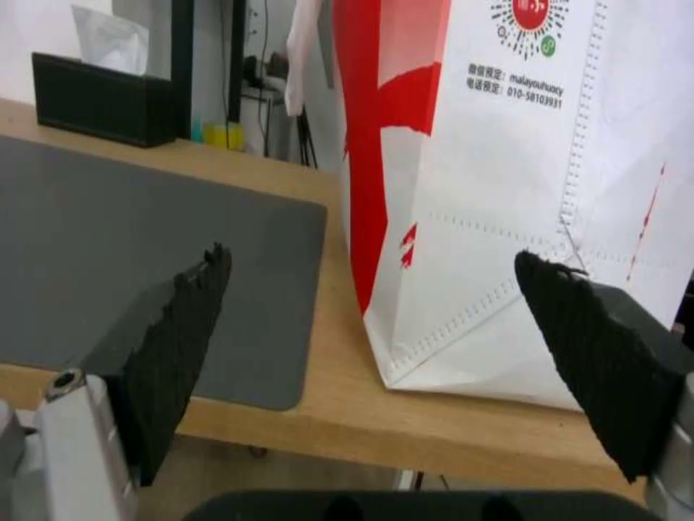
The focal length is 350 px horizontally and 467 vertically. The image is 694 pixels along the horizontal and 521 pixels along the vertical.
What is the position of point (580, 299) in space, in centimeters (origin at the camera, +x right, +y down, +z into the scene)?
(6.2, 0.8, 9.3)

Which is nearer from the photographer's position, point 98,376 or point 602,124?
point 98,376

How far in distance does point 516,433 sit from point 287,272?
0.761 feet

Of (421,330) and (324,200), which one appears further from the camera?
(324,200)

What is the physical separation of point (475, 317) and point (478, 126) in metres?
0.09

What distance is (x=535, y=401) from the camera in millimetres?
248

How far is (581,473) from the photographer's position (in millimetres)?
231

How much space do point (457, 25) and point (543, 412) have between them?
0.690 feet

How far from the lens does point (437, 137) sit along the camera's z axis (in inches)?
8.19

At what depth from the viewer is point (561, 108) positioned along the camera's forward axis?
202 mm

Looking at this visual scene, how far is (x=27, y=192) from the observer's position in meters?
0.39

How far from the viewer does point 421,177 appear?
0.21 meters

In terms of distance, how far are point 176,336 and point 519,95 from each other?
0.657 feet

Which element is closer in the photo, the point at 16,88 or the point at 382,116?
the point at 382,116

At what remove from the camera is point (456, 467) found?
230 millimetres

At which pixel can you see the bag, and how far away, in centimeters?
[506,181], 20.9 centimeters

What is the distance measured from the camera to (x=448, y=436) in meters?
0.23

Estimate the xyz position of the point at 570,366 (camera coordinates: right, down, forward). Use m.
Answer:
(0.063, 0.022, 0.098)
